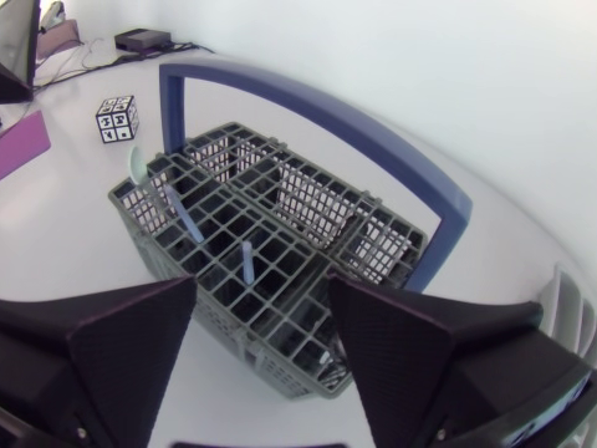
Compute the depth of the spot at column 220, row 18 in camera coordinates. 0.651 meters
Compute the depth of the spot at column 279, row 436 in camera coordinates. 0.200 meters
Compute the depth of the spot at column 49, row 86 in camera coordinates. 0.544 meters
